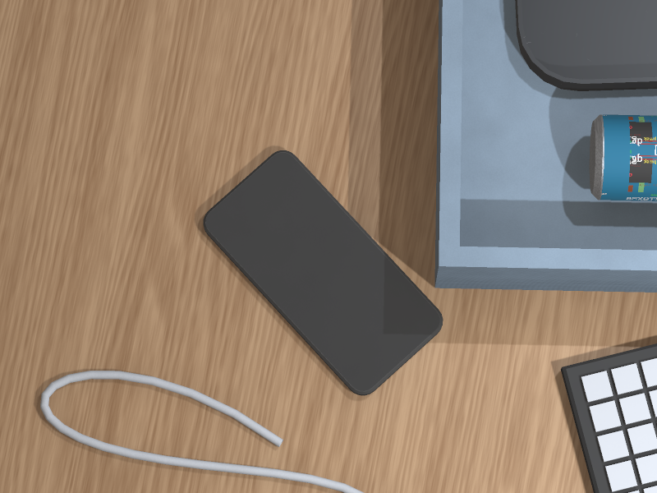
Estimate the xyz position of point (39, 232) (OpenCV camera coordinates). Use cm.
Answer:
(-18.2, -0.9, 180.1)

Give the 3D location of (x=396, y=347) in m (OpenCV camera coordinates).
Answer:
(0.042, 0.063, 1.778)

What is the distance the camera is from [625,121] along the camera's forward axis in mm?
1764

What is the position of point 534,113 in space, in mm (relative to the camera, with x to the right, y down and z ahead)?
(130, -84, 1811)

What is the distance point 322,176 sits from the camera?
1.807 meters

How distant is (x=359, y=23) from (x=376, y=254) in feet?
0.498

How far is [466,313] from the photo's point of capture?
5.874 ft

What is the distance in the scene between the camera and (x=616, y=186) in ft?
5.773

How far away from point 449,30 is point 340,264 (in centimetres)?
16.2

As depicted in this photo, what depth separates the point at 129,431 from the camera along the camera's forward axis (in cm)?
177.7

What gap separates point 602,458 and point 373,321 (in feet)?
0.540

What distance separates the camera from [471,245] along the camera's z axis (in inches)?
70.69

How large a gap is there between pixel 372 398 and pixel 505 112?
0.200 m

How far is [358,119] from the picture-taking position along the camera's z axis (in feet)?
5.952

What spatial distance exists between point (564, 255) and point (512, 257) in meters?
0.032

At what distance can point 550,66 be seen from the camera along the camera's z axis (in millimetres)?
1814

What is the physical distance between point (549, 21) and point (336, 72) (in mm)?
139

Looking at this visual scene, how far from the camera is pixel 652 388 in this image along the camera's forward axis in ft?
5.797
